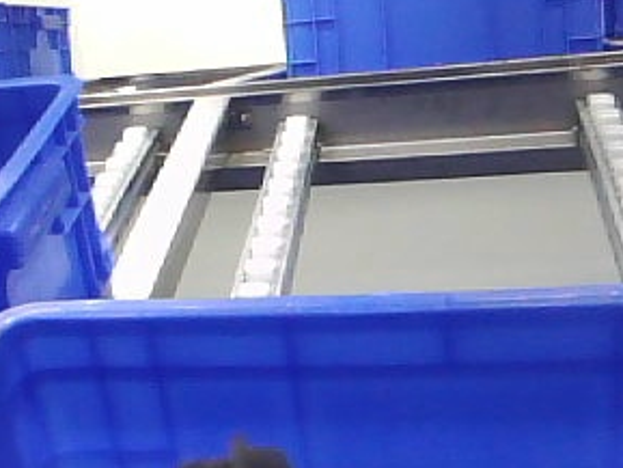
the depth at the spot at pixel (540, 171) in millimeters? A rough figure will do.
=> 1069 mm
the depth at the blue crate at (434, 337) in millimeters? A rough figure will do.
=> 454 mm
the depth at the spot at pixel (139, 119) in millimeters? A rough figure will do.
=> 1112 mm
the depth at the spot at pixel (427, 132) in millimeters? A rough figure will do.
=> 1090 mm
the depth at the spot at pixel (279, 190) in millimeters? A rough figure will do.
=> 933 mm
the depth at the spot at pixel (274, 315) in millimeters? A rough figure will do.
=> 457 mm
